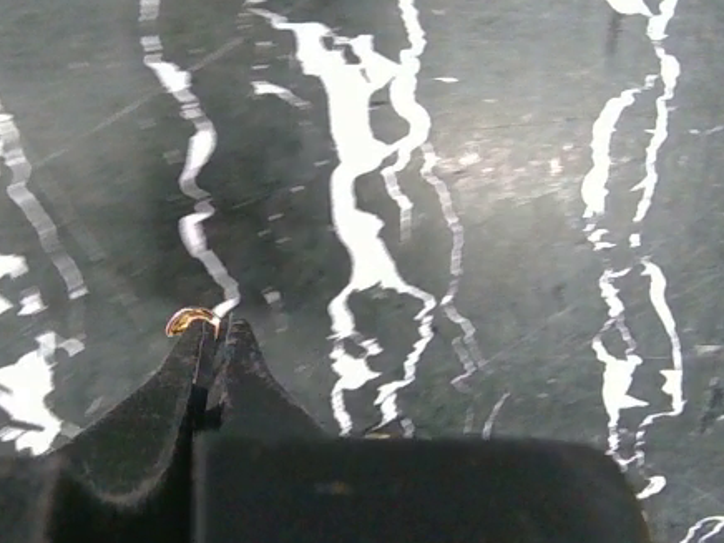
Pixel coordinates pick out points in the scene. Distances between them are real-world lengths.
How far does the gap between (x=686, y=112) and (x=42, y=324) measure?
0.16 meters

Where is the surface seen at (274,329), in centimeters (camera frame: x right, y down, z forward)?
(-2.2, 1.4, 17.8)

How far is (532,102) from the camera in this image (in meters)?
0.16

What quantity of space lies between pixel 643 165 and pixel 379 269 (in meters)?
0.06

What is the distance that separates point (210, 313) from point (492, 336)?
0.226 feet

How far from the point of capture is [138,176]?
0.521 feet

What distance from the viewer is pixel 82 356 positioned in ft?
0.59

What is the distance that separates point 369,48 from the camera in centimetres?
15.0

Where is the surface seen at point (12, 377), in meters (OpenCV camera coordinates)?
(-0.093, 0.028, 0.181)

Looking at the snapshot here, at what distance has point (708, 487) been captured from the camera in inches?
8.06

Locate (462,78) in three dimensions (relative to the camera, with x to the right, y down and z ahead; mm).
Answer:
(20, -40, 154)

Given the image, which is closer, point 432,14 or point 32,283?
point 432,14

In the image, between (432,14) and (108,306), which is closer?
(432,14)

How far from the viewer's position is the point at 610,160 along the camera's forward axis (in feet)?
0.54

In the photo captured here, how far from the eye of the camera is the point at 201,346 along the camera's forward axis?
0.12m

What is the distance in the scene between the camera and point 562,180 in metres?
0.17

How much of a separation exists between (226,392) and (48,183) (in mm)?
89

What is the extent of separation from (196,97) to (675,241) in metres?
0.11

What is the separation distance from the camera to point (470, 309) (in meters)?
0.18

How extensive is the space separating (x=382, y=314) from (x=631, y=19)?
0.08 m

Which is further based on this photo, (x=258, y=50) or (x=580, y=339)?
(x=580, y=339)
